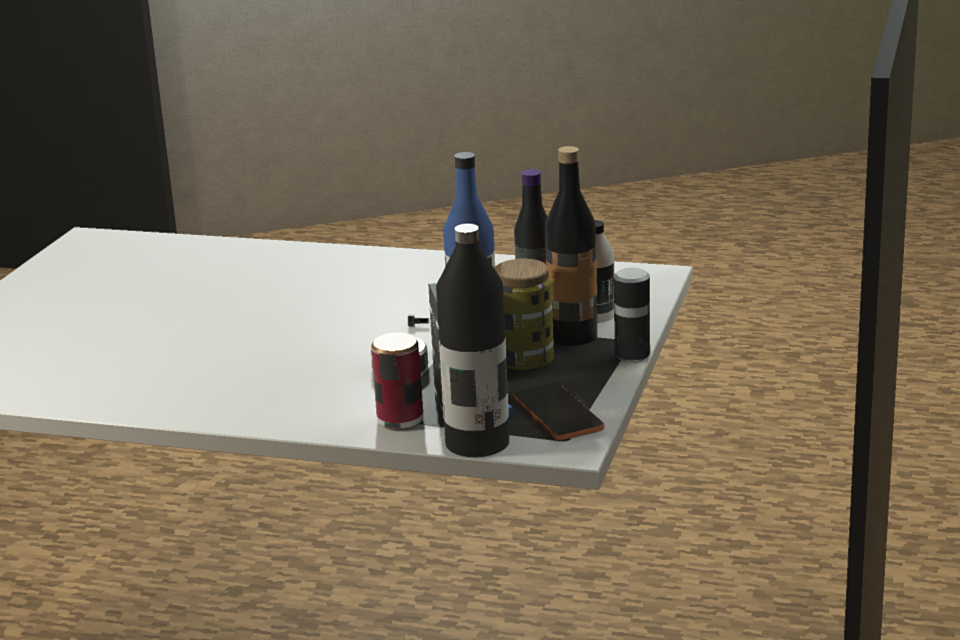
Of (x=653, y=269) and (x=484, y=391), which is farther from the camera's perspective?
(x=653, y=269)

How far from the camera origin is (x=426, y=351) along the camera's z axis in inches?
99.61

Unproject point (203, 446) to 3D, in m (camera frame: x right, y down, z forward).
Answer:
(-0.389, 0.178, 2.392)

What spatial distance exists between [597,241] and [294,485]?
4.602 feet

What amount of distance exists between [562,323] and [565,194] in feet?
0.66

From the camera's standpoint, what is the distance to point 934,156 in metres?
5.69

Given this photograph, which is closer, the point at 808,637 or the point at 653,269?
the point at 653,269

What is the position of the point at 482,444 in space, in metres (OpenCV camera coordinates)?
(0.003, 0.166, 2.272)

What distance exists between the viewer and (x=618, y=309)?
8.214ft

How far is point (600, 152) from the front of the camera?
5521mm

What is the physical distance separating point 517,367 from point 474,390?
0.914 feet

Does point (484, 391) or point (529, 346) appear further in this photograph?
point (529, 346)

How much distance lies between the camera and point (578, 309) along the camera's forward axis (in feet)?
8.44

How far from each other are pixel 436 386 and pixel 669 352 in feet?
6.65

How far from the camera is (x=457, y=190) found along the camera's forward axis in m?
2.52

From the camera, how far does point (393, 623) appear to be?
10.760 feet

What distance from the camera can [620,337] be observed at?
2.52m
